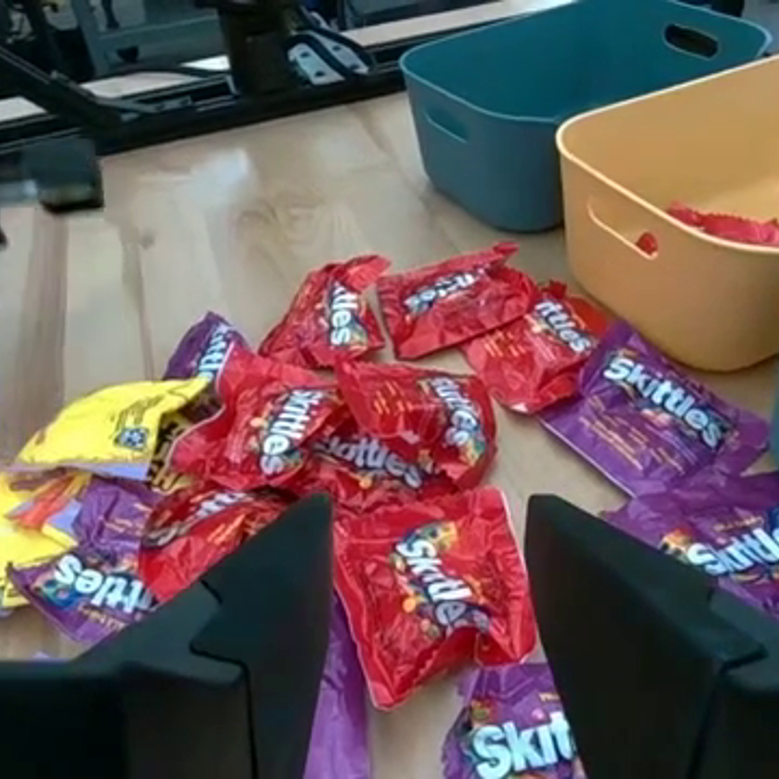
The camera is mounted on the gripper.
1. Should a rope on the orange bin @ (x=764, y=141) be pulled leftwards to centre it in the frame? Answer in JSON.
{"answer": "yes"}
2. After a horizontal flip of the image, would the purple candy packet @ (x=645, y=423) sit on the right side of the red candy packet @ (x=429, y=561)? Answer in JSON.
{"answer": "no"}
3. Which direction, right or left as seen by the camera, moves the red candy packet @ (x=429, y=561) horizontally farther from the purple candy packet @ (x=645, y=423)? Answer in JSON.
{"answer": "left"}
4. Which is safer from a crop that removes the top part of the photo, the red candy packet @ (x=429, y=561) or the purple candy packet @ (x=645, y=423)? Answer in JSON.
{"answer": "the red candy packet"}
